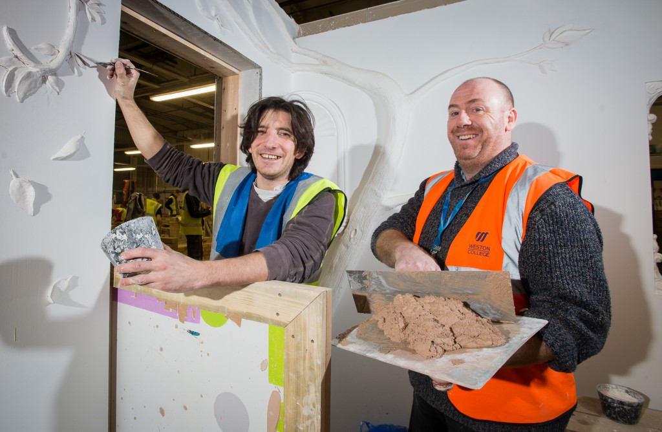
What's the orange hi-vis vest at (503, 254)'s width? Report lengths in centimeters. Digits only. 58.5
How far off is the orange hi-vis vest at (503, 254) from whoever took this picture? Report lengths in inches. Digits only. 38.0
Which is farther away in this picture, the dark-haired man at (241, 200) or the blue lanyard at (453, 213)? dark-haired man
